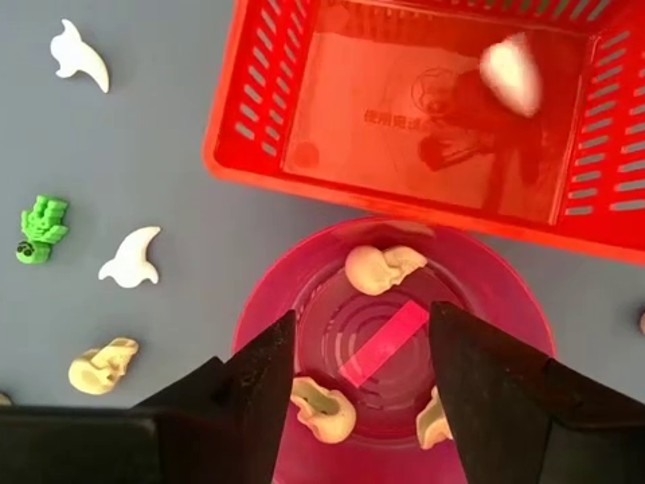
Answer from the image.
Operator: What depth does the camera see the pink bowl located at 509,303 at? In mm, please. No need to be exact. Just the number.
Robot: 167
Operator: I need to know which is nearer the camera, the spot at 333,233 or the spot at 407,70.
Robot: spot at 333,233
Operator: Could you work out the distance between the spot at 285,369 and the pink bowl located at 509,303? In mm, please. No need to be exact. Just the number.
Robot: 111
